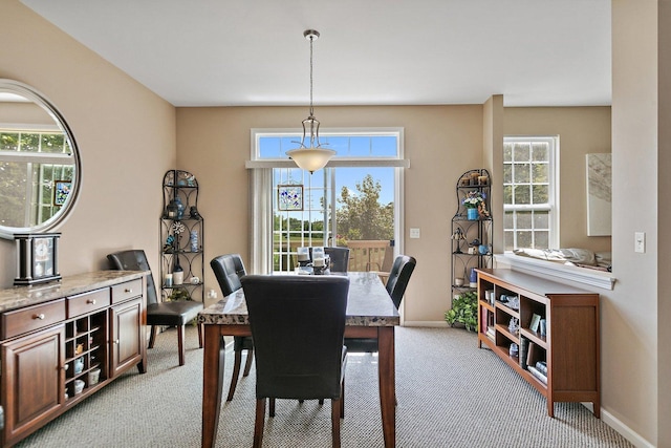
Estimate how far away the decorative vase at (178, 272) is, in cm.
422.7
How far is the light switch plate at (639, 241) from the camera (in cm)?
198.7
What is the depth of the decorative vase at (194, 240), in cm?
427.0
